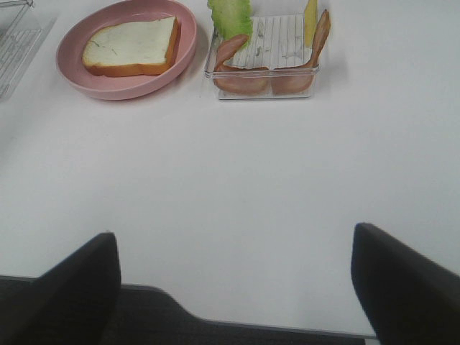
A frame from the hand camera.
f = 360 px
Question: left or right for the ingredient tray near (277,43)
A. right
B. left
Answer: A

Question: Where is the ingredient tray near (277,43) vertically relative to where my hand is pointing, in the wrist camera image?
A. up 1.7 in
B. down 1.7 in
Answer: A

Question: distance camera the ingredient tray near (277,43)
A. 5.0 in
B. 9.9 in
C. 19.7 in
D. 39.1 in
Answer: C

